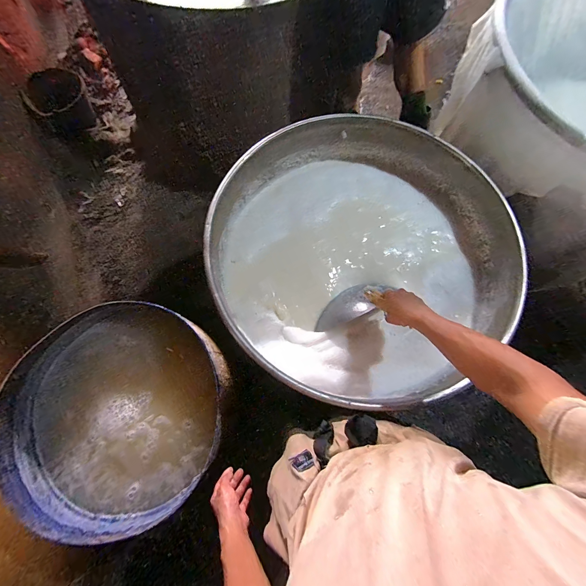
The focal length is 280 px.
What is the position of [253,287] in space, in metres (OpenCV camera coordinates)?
(-0.115, -0.018, 0.808)

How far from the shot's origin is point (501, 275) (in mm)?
755

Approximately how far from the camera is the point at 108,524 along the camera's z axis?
2.286 ft

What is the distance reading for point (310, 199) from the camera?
91.3cm

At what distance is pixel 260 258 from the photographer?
836 mm

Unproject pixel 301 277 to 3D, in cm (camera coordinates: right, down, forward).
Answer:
(2.2, -4.5, 81.2)

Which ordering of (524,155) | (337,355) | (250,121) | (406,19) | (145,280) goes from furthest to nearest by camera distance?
(145,280), (250,121), (406,19), (524,155), (337,355)

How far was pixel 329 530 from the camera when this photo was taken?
300 mm

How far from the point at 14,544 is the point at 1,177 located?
1.36m

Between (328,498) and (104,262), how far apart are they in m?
1.54

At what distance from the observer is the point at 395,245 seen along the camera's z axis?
2.828 ft

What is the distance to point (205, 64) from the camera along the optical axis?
1.01 meters

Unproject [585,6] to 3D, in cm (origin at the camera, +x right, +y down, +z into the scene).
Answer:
(90.9, -89.5, 89.9)

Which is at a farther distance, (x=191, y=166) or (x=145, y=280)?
(x=145, y=280)

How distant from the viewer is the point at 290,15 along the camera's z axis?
35.91 inches

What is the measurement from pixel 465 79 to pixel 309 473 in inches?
42.85

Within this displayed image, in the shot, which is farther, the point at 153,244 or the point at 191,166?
the point at 153,244

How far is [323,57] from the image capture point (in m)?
1.00

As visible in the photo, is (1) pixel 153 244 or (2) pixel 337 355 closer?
(2) pixel 337 355

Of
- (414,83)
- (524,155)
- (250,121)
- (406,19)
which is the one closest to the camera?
(524,155)

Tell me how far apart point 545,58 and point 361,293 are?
3.793 ft

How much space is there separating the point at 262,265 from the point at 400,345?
434 mm

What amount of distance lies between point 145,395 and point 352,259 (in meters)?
0.73
